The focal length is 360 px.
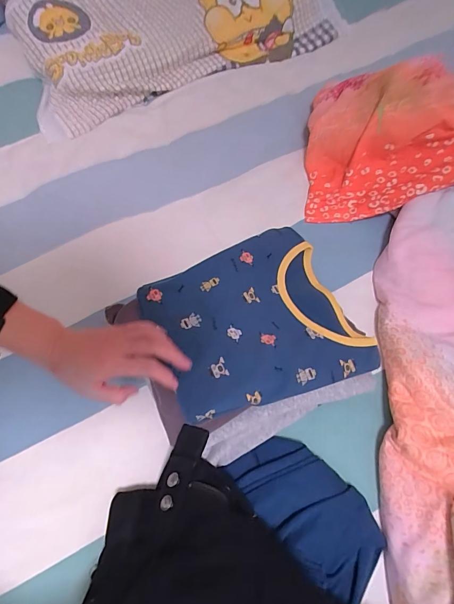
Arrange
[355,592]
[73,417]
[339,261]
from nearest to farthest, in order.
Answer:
1. [355,592]
2. [73,417]
3. [339,261]

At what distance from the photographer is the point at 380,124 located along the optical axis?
24.03 inches

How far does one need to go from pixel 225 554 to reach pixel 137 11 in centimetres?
115.0

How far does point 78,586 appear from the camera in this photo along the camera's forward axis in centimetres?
45.0

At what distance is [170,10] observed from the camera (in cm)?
86.1

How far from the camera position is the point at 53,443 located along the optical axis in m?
0.525

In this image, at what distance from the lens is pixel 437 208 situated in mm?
615

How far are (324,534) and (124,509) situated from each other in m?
0.254

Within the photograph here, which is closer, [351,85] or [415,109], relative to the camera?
[415,109]

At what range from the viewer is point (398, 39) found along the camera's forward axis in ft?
2.535

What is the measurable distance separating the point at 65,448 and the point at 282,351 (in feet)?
1.133

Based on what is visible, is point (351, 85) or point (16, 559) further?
point (351, 85)

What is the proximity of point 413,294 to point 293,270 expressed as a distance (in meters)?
0.197

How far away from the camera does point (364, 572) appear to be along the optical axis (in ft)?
1.447

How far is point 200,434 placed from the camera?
1.508ft

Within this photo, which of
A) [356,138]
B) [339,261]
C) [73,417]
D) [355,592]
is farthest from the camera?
[339,261]

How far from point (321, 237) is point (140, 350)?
474mm

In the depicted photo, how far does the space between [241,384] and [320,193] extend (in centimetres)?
42.1

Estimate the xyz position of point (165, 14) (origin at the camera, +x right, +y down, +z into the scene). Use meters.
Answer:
(-0.152, -0.705, 0.880)

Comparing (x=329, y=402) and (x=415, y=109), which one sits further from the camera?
(x=415, y=109)

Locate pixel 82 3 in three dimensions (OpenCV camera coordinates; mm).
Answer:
(-340, -700, 842)

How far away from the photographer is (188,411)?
456 mm

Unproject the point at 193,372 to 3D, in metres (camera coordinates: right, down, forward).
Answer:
(-0.042, 0.089, 0.452)
